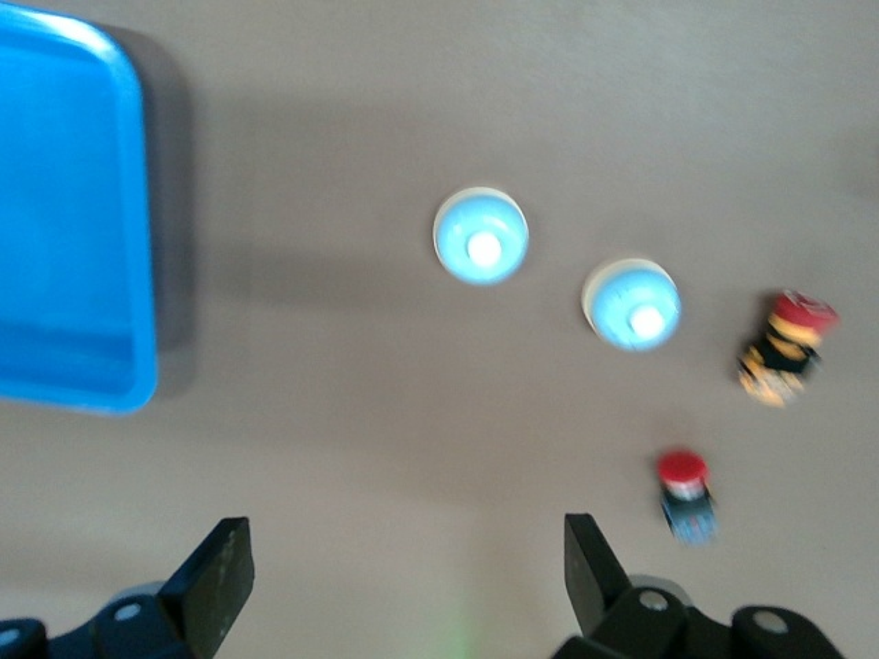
Camera view: the blue tray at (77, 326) left or right of the gripper?
A: right B: left

B

What's the approach-axis offset to the white button at (484, 246) from the fingertips?
A: 178 mm B: 102 mm C: 58 mm D: 33 mm

A

What would it take, sideways and vertically, for the arm to point at the white button at (484, 246)?
A: left by 38 mm and up by 93 mm B: left by 38 mm and down by 93 mm C: right by 38 mm and up by 93 mm D: right by 38 mm and down by 93 mm

C

How much farther forward along the tool axis is the blue tray than the fingertips?
A: 127 mm B: 66 mm C: 35 mm D: 244 mm

D

For alignment with the blue tray, how much vertical motion in the tool frame does the gripper need?
A: down by 36 mm B: up by 36 mm

B

